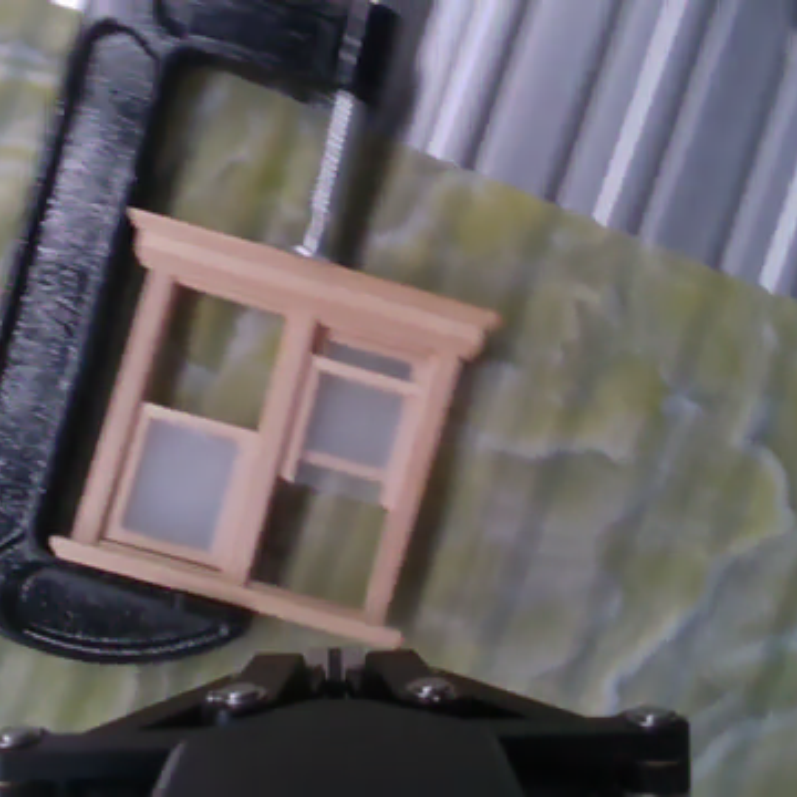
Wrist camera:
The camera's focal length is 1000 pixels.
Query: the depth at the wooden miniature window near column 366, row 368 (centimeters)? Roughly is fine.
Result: 44 centimeters.
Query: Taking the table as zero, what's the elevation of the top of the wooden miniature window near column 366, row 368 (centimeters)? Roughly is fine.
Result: 3 centimeters.
